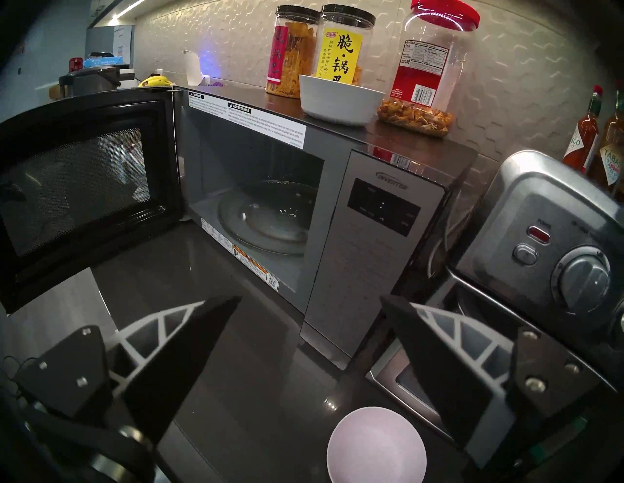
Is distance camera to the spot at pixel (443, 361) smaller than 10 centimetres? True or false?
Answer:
true
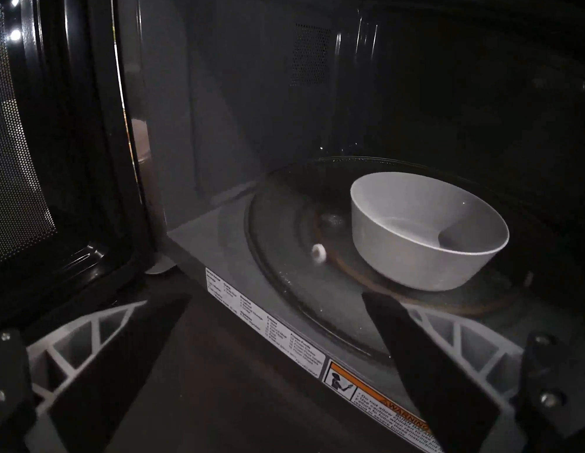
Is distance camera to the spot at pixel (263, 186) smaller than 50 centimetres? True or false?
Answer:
true
